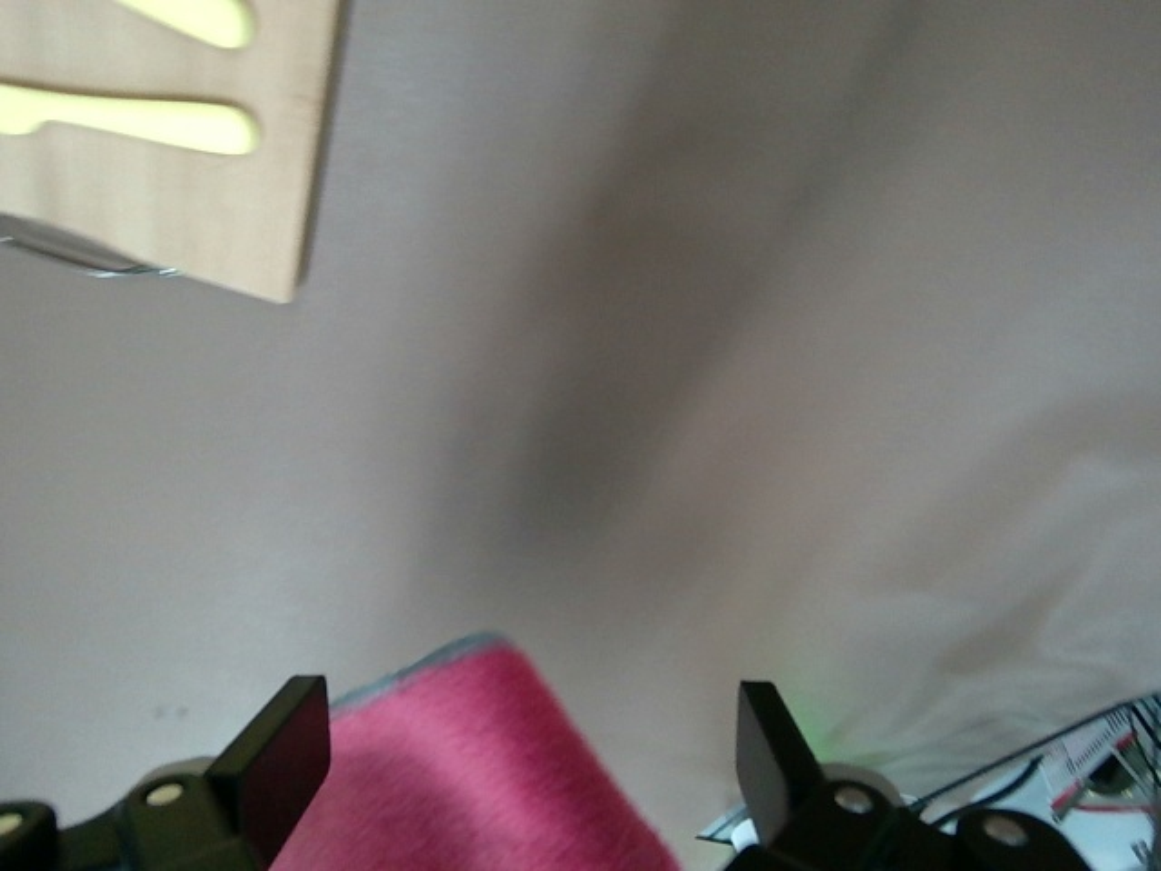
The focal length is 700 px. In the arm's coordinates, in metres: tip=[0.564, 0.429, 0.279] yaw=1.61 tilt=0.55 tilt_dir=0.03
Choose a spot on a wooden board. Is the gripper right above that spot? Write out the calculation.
Wooden board: pixel (224, 218)
Where the gripper would land: (559, 233)
Gap right in the image: about -0.173 m
Gap up in the image: about 0.017 m
Image right, in the arm's axes = (cos(yaw), sin(yaw)) = (cos(1.61), sin(1.61)) = (-0.039, 0.999)
Image up, in the arm's axes = (-sin(yaw), cos(yaw)) = (-0.999, -0.039)
Move = gap right * image right + gap up * image up = -0.173 * (-0.039, 0.999) + 0.017 * (-0.999, -0.039) = (-0.010, -0.173) m
Target = tip + move = (0.564, 0.429) + (-0.010, -0.173) = (0.554, 0.256) m
Length of the move = sqrt((-0.010)^2 + (-0.173)^2) = 0.173 m
Lined up (within 0.02 m)? 0.173 >= 0.02, so no
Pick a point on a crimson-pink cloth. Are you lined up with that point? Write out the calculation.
Crimson-pink cloth: pixel (461, 770)
Where the gripper would land: (559, 233)
Gap right in the image: about -0.021 m
Gap up in the image: about -0.028 m
Image right, in the arm's axes = (cos(yaw), sin(yaw)) = (cos(1.61), sin(1.61)) = (-0.039, 0.999)
Image up, in the arm's axes = (-sin(yaw), cos(yaw)) = (-0.999, -0.039)
Move = gap right * image right + gap up * image up = -0.021 * (-0.039, 0.999) + (-0.028) * (-0.999, -0.039) = (0.029, -0.020) m
Target = tip + move = (0.564, 0.429) + (0.029, -0.020) = (0.593, 0.409) m
Length of the move = sqrt(0.029^2 + (-0.020)^2) = 0.035 m
Lined up (within 0.02 m)? 0.035 >= 0.02, so no
